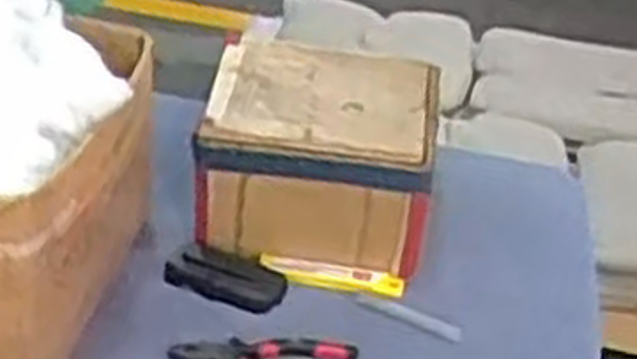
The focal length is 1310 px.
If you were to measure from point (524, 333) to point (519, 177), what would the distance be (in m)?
0.210

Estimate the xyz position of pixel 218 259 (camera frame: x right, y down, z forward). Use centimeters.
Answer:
(-9.1, 7.3, 120.1)

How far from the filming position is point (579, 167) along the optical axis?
8.377 feet

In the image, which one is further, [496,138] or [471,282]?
[496,138]

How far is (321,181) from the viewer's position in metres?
1.169

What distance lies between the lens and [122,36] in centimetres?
117.2

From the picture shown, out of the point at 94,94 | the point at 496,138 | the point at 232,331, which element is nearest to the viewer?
the point at 94,94

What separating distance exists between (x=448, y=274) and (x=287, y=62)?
0.882 feet

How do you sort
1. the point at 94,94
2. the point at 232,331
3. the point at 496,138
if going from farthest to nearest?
the point at 496,138, the point at 232,331, the point at 94,94

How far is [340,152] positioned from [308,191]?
1.79 inches

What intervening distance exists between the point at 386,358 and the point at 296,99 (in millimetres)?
272

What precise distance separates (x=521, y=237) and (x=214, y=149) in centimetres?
30.9

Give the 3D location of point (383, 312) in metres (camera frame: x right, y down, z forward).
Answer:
(0.058, 0.120, 1.180)

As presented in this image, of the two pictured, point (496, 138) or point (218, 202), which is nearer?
point (218, 202)

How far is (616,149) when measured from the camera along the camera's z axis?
2578mm

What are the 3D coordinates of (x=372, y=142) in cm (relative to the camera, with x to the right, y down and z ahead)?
(4.9, -3.3, 118.1)

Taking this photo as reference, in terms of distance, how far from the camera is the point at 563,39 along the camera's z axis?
2700 millimetres

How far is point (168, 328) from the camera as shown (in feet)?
3.680

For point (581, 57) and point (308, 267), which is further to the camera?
point (581, 57)

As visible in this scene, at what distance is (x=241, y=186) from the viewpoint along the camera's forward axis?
3.868 ft

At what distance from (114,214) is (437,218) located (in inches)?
12.19

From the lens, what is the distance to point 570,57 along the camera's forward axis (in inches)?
106.17

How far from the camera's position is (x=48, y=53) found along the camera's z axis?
1059 millimetres
